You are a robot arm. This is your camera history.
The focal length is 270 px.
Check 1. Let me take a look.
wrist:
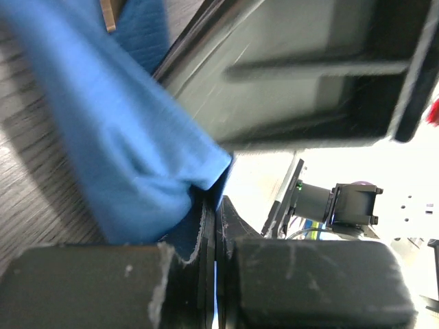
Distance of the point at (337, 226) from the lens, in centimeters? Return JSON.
{"answer_cm": 42.8}
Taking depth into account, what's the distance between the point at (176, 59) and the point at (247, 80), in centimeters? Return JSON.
{"answer_cm": 1.9}
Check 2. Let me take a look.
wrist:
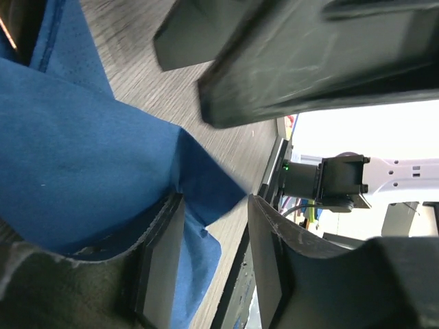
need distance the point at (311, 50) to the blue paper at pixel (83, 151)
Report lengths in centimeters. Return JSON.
{"answer_cm": 7.6}
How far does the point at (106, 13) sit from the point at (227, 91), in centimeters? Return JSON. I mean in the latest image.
{"answer_cm": 6.9}
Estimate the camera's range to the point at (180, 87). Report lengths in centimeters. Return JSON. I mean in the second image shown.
{"answer_cm": 15.2}
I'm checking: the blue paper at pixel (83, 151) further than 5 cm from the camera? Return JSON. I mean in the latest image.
{"answer": true}
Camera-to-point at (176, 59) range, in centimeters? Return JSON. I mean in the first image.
{"answer_cm": 6.7}
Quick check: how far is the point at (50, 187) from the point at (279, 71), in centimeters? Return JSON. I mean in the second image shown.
{"answer_cm": 7.6}
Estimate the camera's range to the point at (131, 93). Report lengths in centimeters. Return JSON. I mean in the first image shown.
{"answer_cm": 8.7}
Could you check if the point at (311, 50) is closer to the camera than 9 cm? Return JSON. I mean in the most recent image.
{"answer": true}
